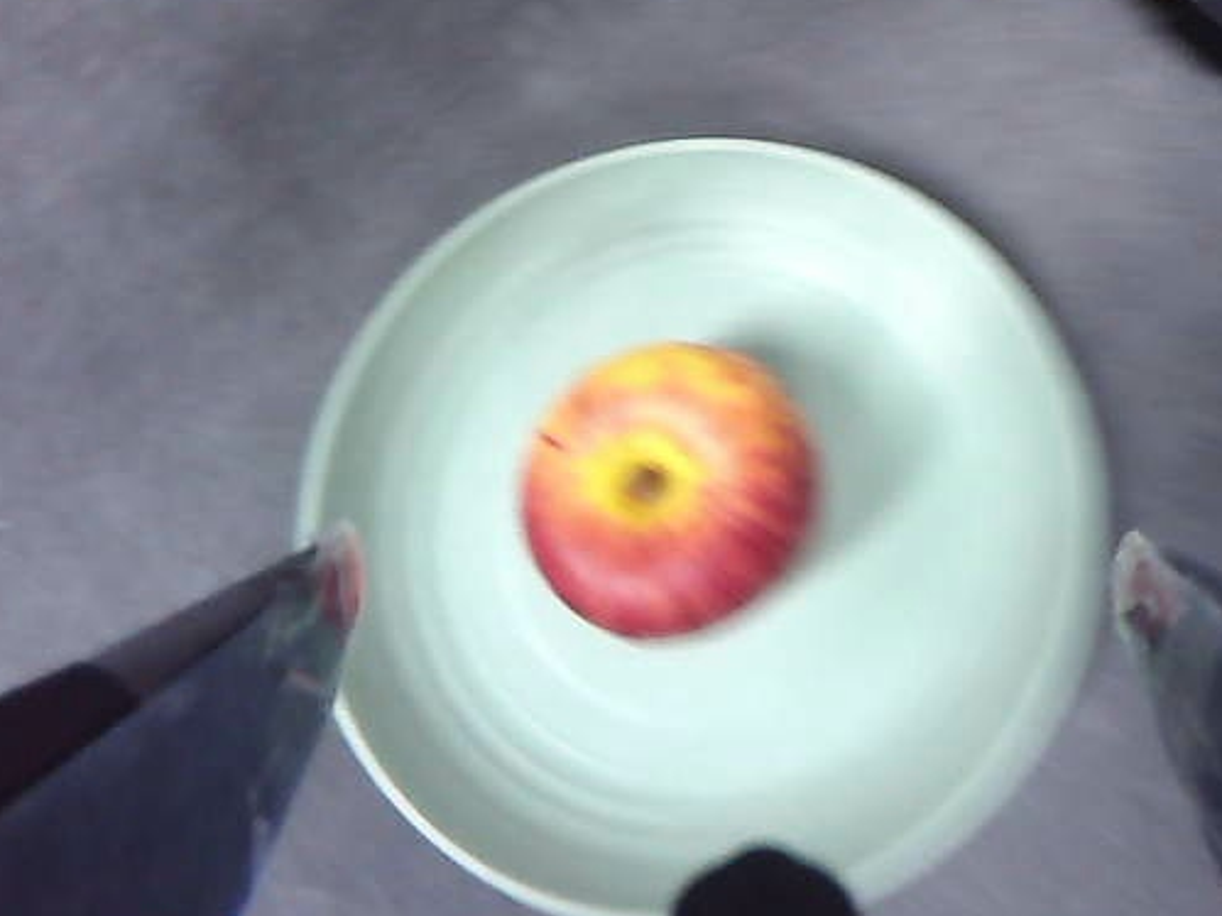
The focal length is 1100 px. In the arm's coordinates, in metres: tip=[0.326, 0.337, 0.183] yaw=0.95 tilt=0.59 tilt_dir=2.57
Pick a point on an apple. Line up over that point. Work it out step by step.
Apple: at (669, 466)
Spot straight below the gripper: (754, 580)
Offset right in the image ~ -0.018 m
Offset up in the image ~ 0.024 m
Image right, in the arm's axes = (cos(yaw), sin(yaw)) = (cos(0.95), sin(0.95)) = (0.582, 0.813)
Image up, in the arm's axes = (-sin(yaw), cos(yaw)) = (-0.813, 0.582)
Move = offset right * image right + offset up * image up = -0.018 * (0.582, 0.813) + 0.024 * (-0.813, 0.582) = (-0.030, -0.001) m
New position = tip + move = (0.326, 0.337) + (-0.030, -0.001) = (0.296, 0.336) m
Distance to move = sqrt((-0.030)**2 + (-0.001)**2) = 0.030 m
Lined up before the move (within 0.02 m)? 0.030 >= 0.02, so no
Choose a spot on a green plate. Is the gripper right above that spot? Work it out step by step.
Green plate: at (850, 723)
Spot straight below the gripper: (754, 580)
Offset right in the image ~ 0.024 m
Offset up in the image ~ -0.034 m
Image right, in the arm's axes = (cos(yaw), sin(yaw)) = (cos(0.95), sin(0.95)) = (0.582, 0.813)
Image up, in the arm's axes = (-sin(yaw), cos(yaw)) = (-0.813, 0.582)
Move = offset right * image right + offset up * image up = 0.024 * (0.582, 0.813) + (-0.034) * (-0.813, 0.582) = (0.042, 0.000) m
New position = tip + move = (0.326, 0.337) + (0.042, 0.000) = (0.368, 0.337) m
Distance to move = sqrt(0.042**2 + 0.000**2) = 0.042 m
Lined up (within 0.02 m)? 0.042 >= 0.02, so no
